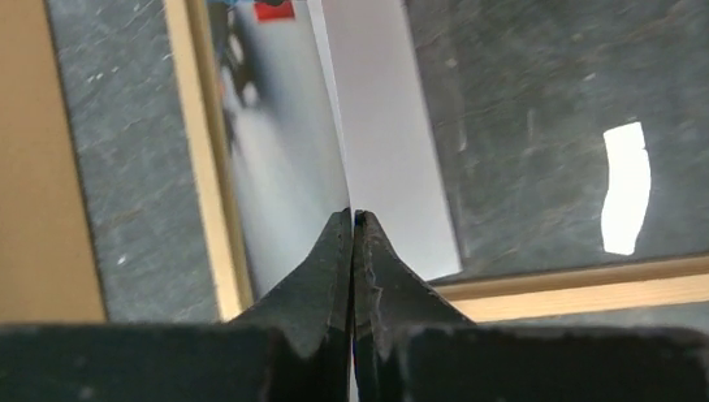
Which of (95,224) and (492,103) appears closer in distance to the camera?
(492,103)

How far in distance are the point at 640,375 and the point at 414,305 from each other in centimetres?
5.5

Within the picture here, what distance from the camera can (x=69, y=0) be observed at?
38.9 centimetres

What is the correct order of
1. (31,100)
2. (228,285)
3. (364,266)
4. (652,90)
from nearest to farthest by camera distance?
1. (364,266)
2. (652,90)
3. (228,285)
4. (31,100)

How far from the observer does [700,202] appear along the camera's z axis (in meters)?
0.311

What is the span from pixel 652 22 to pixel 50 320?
0.457m

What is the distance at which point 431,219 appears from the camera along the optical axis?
0.350 meters

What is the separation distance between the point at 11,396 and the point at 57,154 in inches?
16.81

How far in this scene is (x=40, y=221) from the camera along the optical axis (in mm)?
421

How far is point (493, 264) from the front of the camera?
13.58 inches

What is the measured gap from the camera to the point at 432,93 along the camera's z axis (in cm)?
33.9

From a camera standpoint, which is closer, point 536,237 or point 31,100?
point 536,237

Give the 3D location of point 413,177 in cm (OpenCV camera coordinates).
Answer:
(3.7, -1.5, 34.9)

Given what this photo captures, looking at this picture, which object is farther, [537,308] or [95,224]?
[95,224]

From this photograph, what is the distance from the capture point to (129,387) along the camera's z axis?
3.3cm

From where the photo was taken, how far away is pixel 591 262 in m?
0.330

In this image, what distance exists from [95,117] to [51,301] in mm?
144

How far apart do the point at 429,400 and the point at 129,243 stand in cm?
40.9

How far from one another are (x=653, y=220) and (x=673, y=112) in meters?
0.062

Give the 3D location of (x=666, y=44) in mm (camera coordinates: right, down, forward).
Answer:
(174, -87, 303)

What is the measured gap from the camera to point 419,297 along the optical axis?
90 mm

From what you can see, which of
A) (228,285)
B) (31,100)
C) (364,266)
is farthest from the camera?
(31,100)

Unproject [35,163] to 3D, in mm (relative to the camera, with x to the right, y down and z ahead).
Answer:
(-235, -28, 415)
